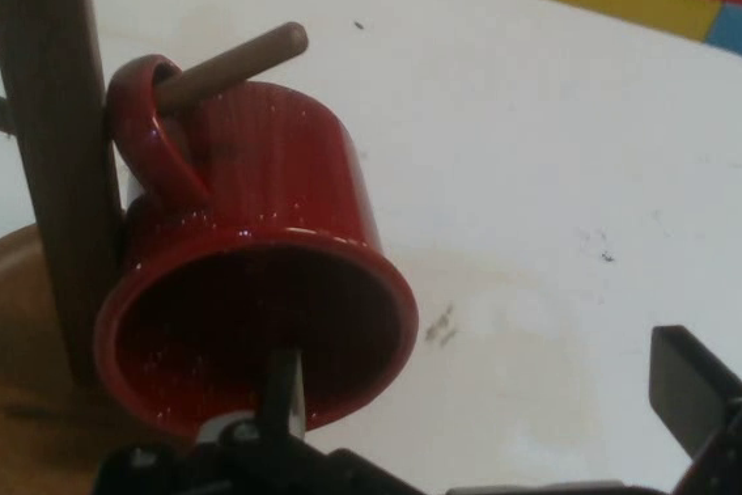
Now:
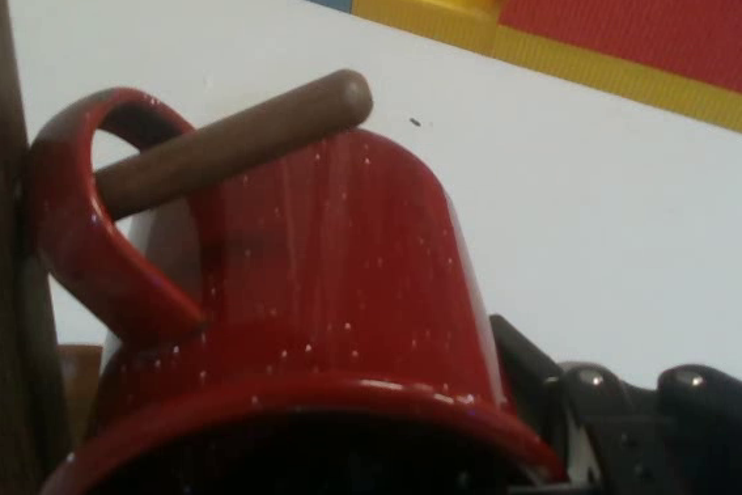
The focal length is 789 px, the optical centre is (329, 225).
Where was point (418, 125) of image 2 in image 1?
[361, 28]
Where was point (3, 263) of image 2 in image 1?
[99, 148]
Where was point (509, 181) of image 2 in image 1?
[434, 74]
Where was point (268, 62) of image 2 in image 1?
out of view
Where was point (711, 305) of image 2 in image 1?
[586, 164]
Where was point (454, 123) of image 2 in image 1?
[390, 27]
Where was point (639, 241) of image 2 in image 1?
[535, 118]
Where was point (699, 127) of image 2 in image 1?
[593, 19]
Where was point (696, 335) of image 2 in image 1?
[572, 187]
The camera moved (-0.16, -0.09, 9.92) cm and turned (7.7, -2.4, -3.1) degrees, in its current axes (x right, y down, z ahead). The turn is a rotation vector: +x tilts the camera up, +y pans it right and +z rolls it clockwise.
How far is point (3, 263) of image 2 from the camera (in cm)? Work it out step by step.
Same point in image 1: (99, 148)
Lens distortion: small
Corrected for the turn = (99, 148) rotated by (-7.7, 2.4, 3.1) degrees = (137, 243)
Disparity in x = 137 - 3 = 134 px
Pixels from centre = 137 - 329 = -192 px
Depth = (focal length * move right - pixels from centre * move ahead) / disparity = (789 * (-0.16) - (-192) * 9.92) / 134 = (-126.24 - (-1904.64)) / 134 = 1778.4 / 134 = 13.3 cm
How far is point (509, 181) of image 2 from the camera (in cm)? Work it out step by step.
Same point in image 1: (434, 74)
Lens distortion: small
Corrected for the turn = (434, 74) rotated by (-7.7, 2.4, 3.1) degrees = (471, 188)
Disparity in x = 471 - 509 = -38 px
Pixels from centre = 471 - 329 = 142 px
Depth = (focal length * move right - pixels from centre * move ahead) / disparity = (789 * (-0.16) - 142 * 9.92) / (-38) = (-126.24 - 1408.64) / (-38) = -1534.88 / (-38) = 40.4 cm
